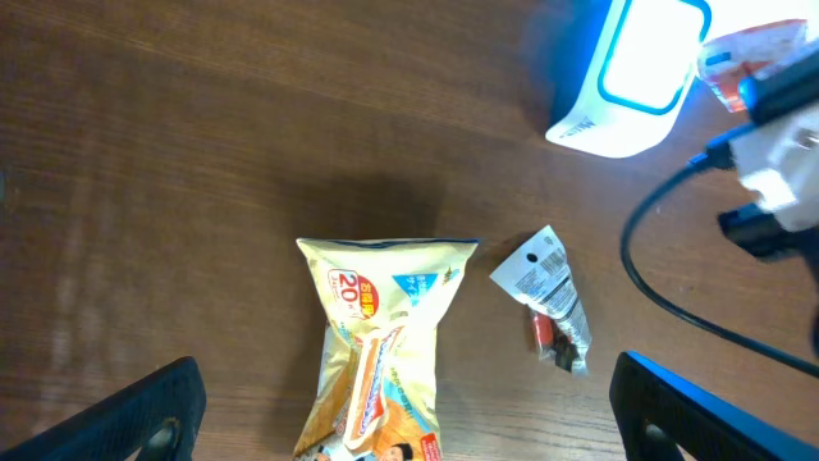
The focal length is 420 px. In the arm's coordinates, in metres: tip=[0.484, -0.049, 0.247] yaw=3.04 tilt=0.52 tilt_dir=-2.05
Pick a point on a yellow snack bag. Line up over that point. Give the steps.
Yellow snack bag: at (388, 281)
Where the gripper would land: (351, 288)
Offset right in the image: about 0.025 m
Offset up in the image: about 0.004 m
Image right, in the arm's axes = (cos(yaw), sin(yaw)) = (cos(3.04), sin(3.04)) = (-0.995, 0.101)
Image up, in the arm's axes = (-sin(yaw), cos(yaw)) = (-0.101, -0.995)
Move = offset right * image right + offset up * image up = 0.025 * (-0.995, 0.101) + 0.004 * (-0.101, -0.995) = (-0.025, -0.001) m
Goal = tip + move = (0.484, -0.049) + (-0.025, -0.001) = (0.459, -0.050) m
Distance to move = sqrt((-0.025)^2 + (-0.001)^2) = 0.025 m
Already lined up (within 0.02 m)? 0.025 >= 0.02, so no
